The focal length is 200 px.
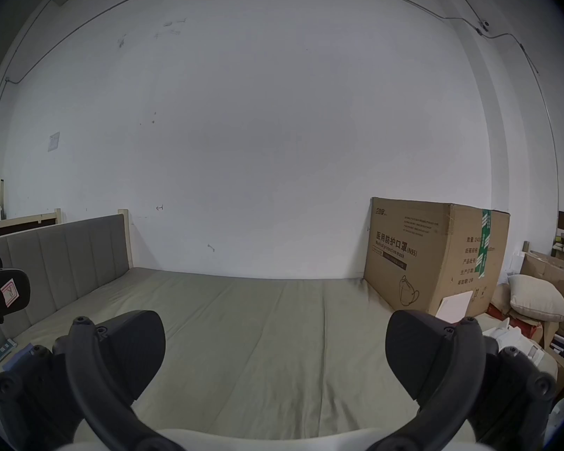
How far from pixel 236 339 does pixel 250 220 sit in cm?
64.8

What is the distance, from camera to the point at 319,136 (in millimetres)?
1030

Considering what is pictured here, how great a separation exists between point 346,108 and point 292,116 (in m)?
0.326

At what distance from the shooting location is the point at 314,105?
0.997 m

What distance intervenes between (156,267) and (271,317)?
2.790ft

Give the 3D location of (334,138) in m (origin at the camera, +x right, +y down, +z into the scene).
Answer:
(0.301, -0.490, 1.034)

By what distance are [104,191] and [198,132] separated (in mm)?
804

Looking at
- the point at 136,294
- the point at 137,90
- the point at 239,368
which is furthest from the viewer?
the point at 137,90

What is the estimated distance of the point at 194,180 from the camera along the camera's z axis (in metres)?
1.037

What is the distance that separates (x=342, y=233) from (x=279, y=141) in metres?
0.636

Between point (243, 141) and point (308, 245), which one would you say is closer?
point (243, 141)

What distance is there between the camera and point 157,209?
1048 mm

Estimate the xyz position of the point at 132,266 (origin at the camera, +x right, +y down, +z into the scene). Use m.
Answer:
(-0.995, 0.286, 1.067)

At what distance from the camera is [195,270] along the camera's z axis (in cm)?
111.4

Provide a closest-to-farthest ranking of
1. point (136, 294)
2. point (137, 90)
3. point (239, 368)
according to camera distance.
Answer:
point (239, 368), point (136, 294), point (137, 90)

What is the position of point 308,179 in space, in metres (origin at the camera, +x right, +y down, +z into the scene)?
(0.149, -0.251, 1.070)

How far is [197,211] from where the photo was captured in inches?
41.91

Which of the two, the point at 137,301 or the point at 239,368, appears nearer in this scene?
the point at 239,368

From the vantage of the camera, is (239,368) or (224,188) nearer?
(239,368)

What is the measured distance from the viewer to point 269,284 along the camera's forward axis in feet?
3.389

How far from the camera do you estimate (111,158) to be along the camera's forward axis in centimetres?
97.2

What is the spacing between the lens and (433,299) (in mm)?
554

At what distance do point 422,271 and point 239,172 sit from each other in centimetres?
99.0
